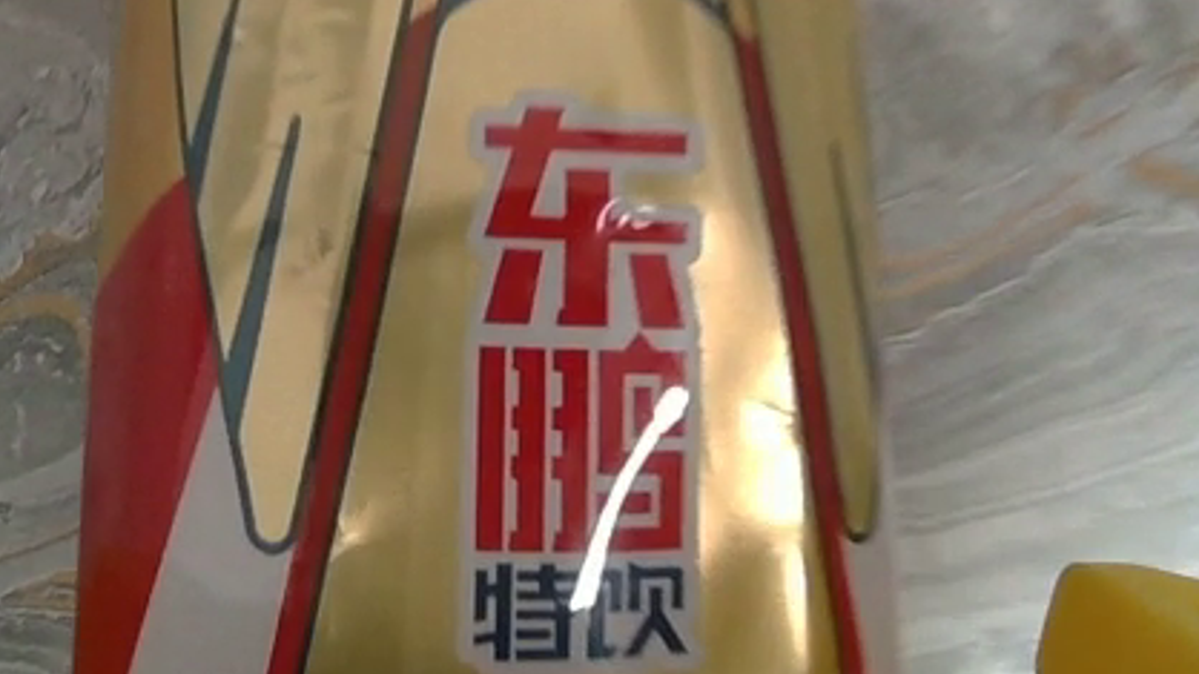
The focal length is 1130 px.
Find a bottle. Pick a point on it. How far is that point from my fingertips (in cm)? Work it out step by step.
Where the fingertips would meet: at (477, 628), depth ≈ 9.3 cm
Bottle: at (489, 583), depth ≈ 7.3 cm
Ahead = object depth - fingertip depth = 7.3 - 9.3 = -2.0 cm
Right of the fingertips ≈ 0.0 cm
Down from the fingertips ≈ -1.1 cm
Straight-line distance = √(ahead² + right² + down²) = √((-2.0)² + 0.0² + (-1.1)²) = 2.3 cm
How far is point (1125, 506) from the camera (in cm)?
12.9
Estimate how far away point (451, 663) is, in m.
0.072
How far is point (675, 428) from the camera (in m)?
0.075
